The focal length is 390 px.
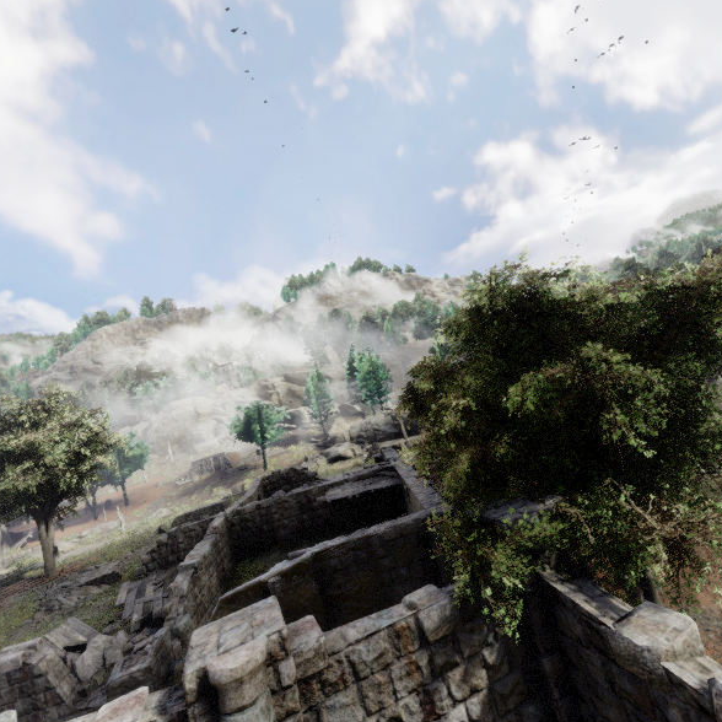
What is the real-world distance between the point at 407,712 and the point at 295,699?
5.82 ft

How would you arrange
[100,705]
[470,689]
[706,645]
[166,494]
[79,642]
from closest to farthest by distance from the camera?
1. [470,689]
2. [706,645]
3. [100,705]
4. [79,642]
5. [166,494]

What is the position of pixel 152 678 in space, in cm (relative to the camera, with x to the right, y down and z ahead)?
(-566, 869, 1086)

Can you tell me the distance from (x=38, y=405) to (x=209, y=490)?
29520 mm

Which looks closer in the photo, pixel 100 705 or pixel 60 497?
pixel 100 705

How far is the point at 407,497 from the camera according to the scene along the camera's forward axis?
18.8 m

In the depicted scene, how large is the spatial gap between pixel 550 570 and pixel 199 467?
2280 inches

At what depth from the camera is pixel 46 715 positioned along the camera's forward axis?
10947 millimetres

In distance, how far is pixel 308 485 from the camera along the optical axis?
3037 centimetres

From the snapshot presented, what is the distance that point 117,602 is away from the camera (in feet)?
59.5

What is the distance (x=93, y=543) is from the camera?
114 ft

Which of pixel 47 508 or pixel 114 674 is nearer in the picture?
pixel 114 674

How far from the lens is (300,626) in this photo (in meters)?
6.01

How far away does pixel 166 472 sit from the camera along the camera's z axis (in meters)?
68.5

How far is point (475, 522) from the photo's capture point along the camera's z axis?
732 centimetres

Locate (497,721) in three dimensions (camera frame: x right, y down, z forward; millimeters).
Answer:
(2088, 5534, 6096)

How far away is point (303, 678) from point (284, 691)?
1.15ft

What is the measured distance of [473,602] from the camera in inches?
251

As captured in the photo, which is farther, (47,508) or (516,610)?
(47,508)

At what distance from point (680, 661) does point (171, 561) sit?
866 inches

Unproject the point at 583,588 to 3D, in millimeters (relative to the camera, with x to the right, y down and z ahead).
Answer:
(3427, 3538, 6101)

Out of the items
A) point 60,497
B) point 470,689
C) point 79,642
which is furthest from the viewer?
point 60,497

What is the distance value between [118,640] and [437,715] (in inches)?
544
